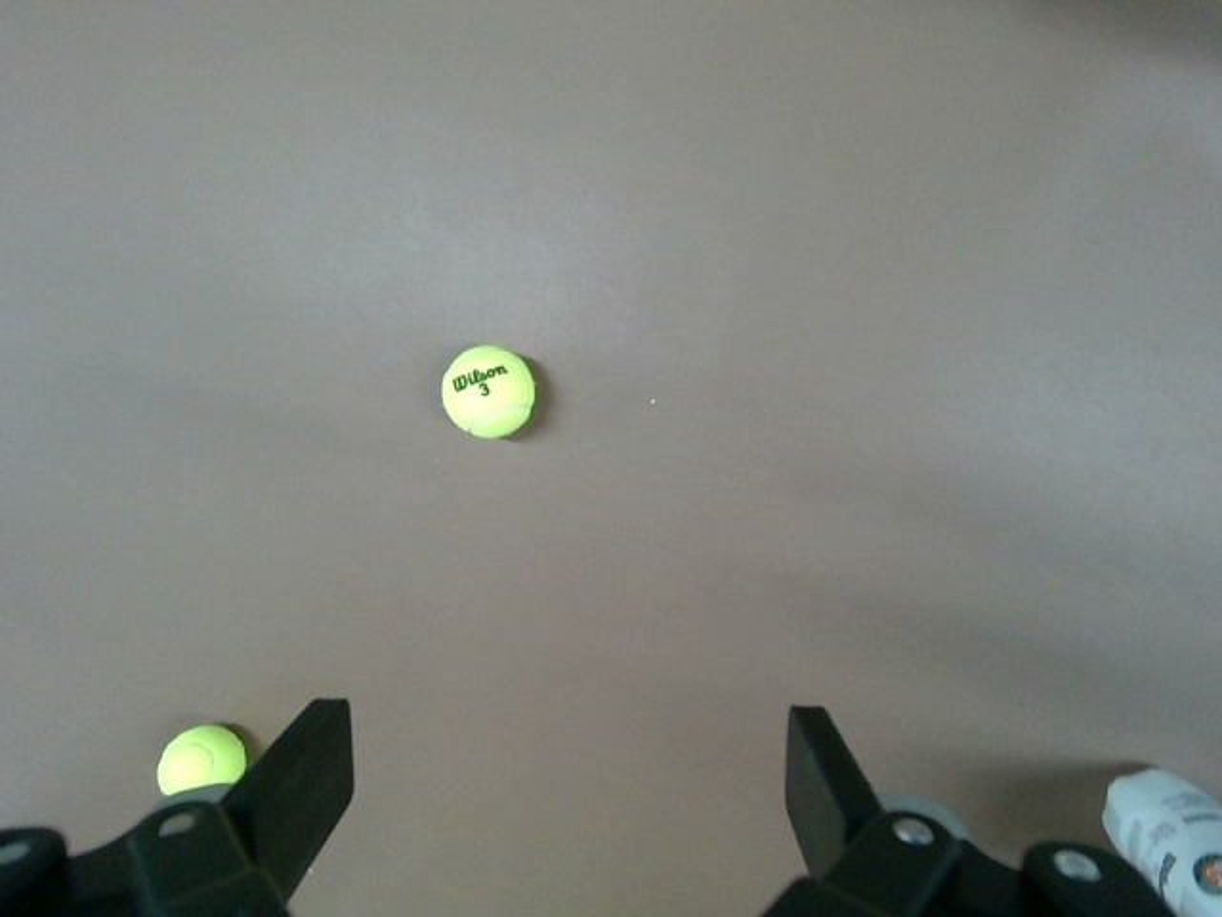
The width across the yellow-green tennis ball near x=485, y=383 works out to 6.7 centimetres.
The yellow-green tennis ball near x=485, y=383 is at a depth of 53.1 centimetres.
